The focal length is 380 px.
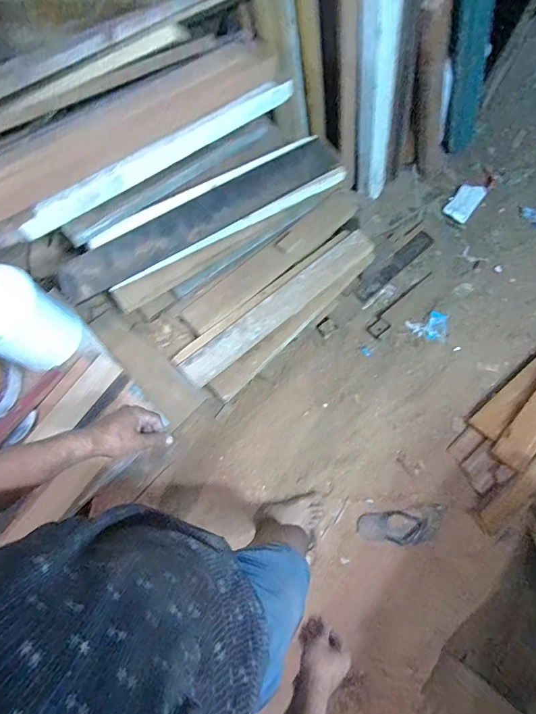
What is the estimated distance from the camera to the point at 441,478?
1.344 meters

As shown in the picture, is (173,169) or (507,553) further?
(507,553)

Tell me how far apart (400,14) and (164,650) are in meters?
1.506

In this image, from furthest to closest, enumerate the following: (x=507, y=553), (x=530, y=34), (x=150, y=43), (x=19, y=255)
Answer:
(x=530, y=34) > (x=507, y=553) > (x=19, y=255) > (x=150, y=43)

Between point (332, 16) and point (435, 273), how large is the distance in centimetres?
95.5

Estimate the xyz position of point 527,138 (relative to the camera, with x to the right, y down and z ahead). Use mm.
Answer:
(1311, -1099, 1912)

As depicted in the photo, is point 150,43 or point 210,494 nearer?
point 150,43

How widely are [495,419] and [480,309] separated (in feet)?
1.535

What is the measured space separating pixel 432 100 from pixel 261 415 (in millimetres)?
1419

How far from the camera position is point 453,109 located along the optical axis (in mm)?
1620

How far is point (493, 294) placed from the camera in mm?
1579

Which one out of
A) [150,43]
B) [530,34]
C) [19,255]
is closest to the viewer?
[150,43]

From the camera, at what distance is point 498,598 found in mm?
1166

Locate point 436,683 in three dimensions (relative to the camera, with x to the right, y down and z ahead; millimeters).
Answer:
(519, 1003, 1143)

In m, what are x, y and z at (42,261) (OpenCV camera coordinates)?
(-0.677, -0.285, 1.151)

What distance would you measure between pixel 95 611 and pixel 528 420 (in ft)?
4.701

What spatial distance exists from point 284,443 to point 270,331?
1.681ft

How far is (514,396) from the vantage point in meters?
1.399

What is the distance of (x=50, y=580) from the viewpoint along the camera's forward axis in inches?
10.64

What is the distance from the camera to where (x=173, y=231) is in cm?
92.2

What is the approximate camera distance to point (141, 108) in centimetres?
83.5

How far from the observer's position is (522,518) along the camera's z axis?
128.5cm

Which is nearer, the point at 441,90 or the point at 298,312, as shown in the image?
the point at 298,312
